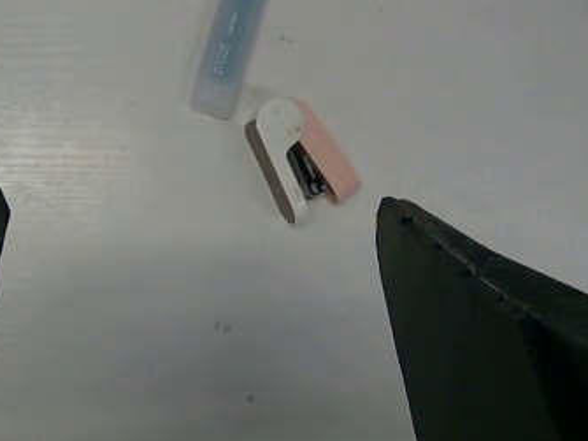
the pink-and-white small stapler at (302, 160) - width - 4 cm.
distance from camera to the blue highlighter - 37 cm.
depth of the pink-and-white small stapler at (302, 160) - 36 cm.
